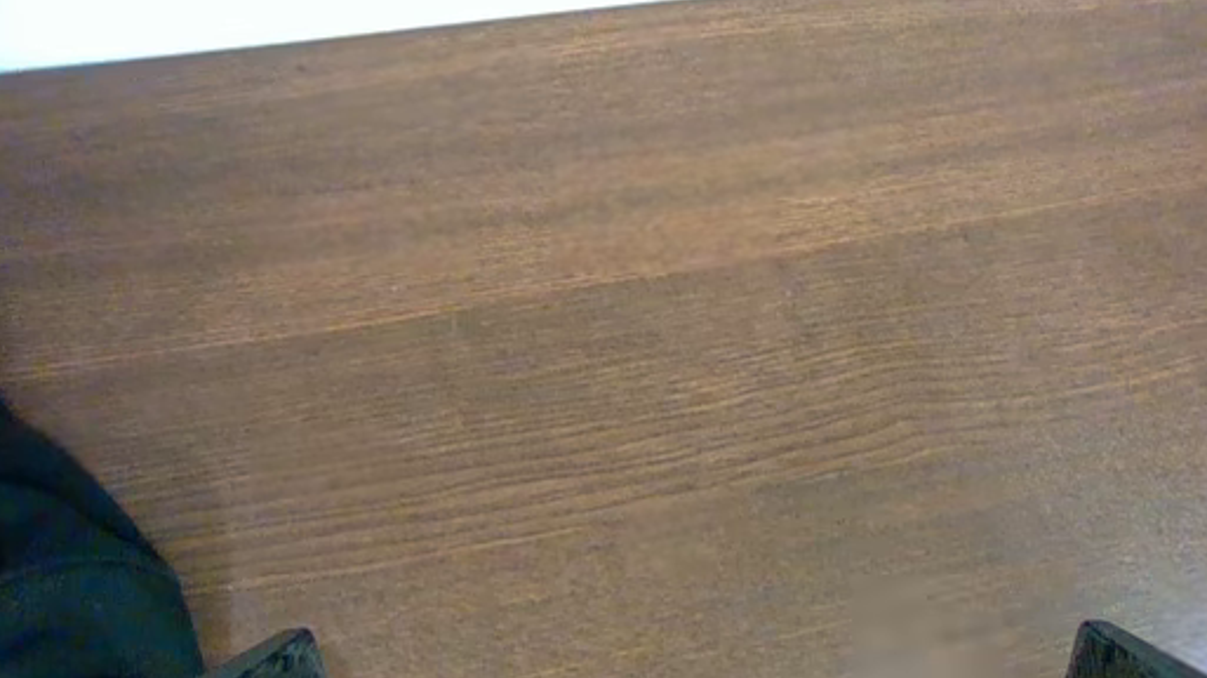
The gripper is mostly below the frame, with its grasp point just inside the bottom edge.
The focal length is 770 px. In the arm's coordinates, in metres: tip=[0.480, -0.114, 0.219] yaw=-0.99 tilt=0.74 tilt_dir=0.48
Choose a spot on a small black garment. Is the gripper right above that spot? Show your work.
Small black garment: at (71, 639)
Spot straight below the gripper: (649, 633)
Gap right in the picture: about -0.202 m
Gap up in the picture: about -0.003 m
Picture right, in the arm's axes = (cos(yaw), sin(yaw)) = (cos(-0.99), sin(-0.99)) = (0.549, -0.836)
Picture up, in the arm's axes = (-sin(yaw), cos(yaw)) = (0.836, 0.549)
Move = gap right * picture right + gap up * picture up = -0.202 * (0.549, -0.836) + (-0.003) * (0.836, 0.549) = (-0.113, 0.167) m
Goal = tip + move = (0.480, -0.114) + (-0.113, 0.167) = (0.367, 0.053) m
Length of the move = sqrt((-0.113)^2 + 0.167^2) = 0.202 m
Lined up (within 0.02 m)? 0.202 >= 0.02, so no
